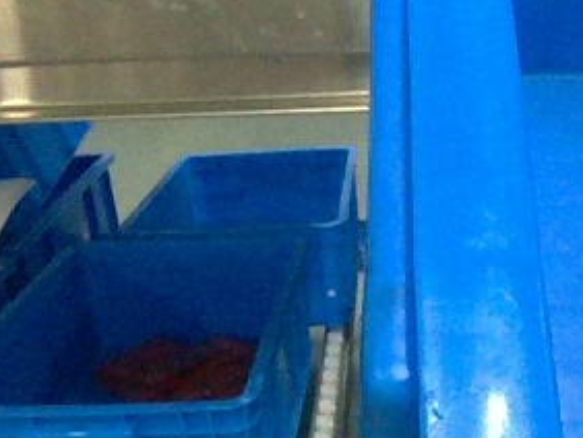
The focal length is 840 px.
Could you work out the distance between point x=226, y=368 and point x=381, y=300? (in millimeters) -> 1045
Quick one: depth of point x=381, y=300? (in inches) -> 4.0
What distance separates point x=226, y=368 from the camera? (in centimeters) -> 112.4
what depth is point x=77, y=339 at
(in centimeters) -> 113.4
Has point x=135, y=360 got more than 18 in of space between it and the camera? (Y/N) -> Y
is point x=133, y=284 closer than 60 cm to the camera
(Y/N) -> N
